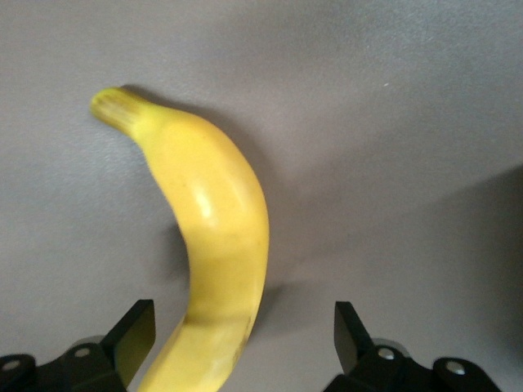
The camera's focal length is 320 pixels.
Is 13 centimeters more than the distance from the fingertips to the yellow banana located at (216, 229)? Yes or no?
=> yes
